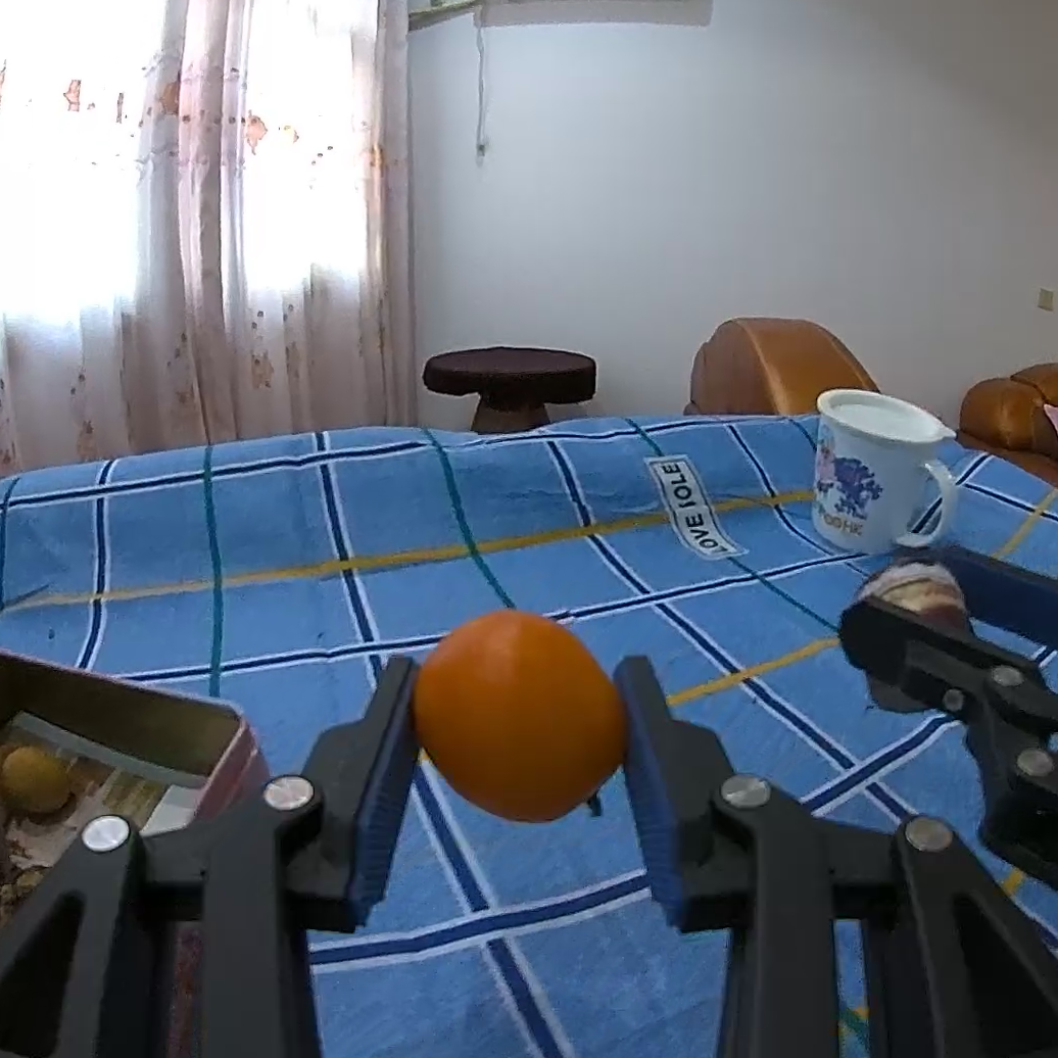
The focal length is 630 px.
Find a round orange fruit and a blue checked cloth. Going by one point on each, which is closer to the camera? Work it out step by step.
Round orange fruit: at (521, 719), depth ≈ 9.6 cm
Blue checked cloth: at (521, 996), depth ≈ 13.6 cm
Comparison: 9.6 < 13.6
Closer to the camera: round orange fruit
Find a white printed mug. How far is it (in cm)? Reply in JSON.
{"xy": [878, 442], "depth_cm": 35.4}
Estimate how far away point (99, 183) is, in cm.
92.6
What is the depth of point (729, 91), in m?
1.96
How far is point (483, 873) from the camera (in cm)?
17.6
